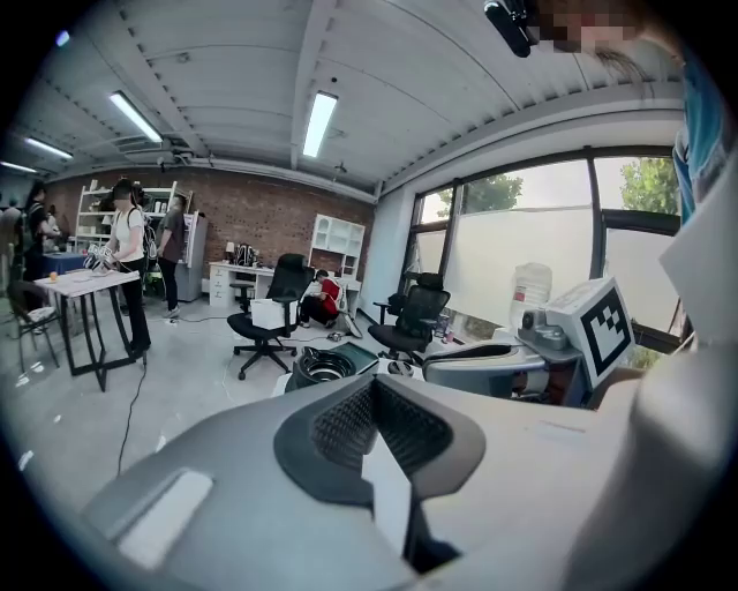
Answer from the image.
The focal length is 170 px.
Operator: Depth reading at pixel (x=284, y=193) in feet?
Robot: 9.4 feet.
Operator: Depth reading at pixel (x=427, y=147) in feet?
Robot: 6.3 feet.
Operator: Depth reading at pixel (x=329, y=246) in feet?
Robot: 10.6 feet.
Operator: Depth reading at pixel (x=316, y=139) in feet?
Robot: 5.4 feet.
Operator: Depth reading at pixel (x=465, y=208) in feet?
Robot: 6.8 feet.
Operator: Depth reading at pixel (x=264, y=208) in feet?
Robot: 9.1 feet.
Operator: So how far is pixel (x=264, y=208) from pixel (x=427, y=147) in feet?
Robot: Best guess: 9.6 feet.
